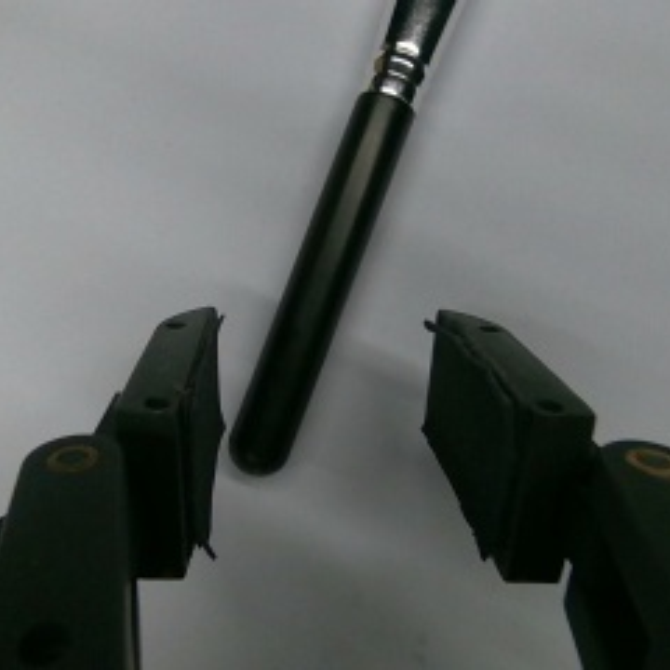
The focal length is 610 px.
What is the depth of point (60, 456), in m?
0.069
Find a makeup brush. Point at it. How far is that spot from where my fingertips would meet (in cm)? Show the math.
Where the fingertips would meet: pixel (320, 370), depth ≈ 11.2 cm
Makeup brush: pixel (316, 300), depth ≈ 11.2 cm
Ahead = object depth − fingertip depth = 11.2 − 11.2 = 0.0 cm
Right of the fingertips ≈ -0.1 cm
Down from the fingertips ≈ -1.3 cm
Straight-line distance = √(ahead² + right² + down²) = √(0.0² + (-0.1)² + (-1.3)²) = 1.3 cm
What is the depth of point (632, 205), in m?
0.120
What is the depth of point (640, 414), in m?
0.116
